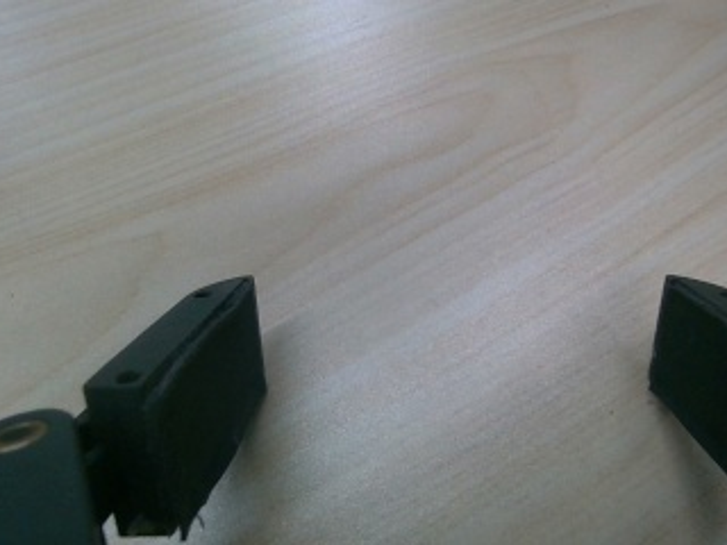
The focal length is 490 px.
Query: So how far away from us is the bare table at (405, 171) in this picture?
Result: 12.9 cm
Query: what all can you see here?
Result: just a pale wood-look surface and two dark gripper fingers.
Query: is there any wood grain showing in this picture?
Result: yes, there is
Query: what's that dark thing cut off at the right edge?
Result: it's one of the gripper's fingers.
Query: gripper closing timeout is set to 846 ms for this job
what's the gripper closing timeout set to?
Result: 846 ms
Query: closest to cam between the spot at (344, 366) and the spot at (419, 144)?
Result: The spot at (344, 366)
